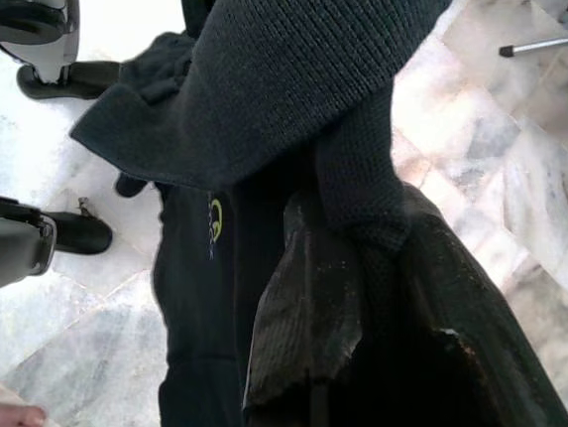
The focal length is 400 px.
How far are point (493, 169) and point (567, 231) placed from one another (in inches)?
10.87

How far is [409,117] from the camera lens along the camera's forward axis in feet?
2.991

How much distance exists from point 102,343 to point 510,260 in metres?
0.921

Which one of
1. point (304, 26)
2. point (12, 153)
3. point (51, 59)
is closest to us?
point (304, 26)

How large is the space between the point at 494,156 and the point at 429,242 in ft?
3.407

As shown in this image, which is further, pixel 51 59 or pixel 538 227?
pixel 538 227

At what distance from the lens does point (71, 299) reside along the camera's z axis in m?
0.724

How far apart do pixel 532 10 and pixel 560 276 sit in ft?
2.276

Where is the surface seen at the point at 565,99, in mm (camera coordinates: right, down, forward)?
(748, -301, 1024)

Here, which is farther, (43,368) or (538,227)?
(538,227)

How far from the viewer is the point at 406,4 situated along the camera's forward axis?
0.062 m

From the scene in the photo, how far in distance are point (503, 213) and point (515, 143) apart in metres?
0.181

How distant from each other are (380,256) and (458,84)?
1.020m

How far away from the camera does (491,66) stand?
3.174ft

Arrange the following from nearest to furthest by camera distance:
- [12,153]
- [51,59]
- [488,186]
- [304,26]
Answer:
[304,26] → [51,59] → [12,153] → [488,186]

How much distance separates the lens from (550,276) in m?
0.996

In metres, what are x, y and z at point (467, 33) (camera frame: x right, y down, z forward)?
(0.452, -0.444, 0.952)

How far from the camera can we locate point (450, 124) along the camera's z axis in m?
0.936

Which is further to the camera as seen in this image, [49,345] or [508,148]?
[508,148]

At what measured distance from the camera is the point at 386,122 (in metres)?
0.067

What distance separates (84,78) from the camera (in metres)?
0.696

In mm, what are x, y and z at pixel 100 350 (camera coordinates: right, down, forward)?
(-331, 246, 737)

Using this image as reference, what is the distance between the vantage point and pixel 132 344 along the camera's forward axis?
0.754 meters
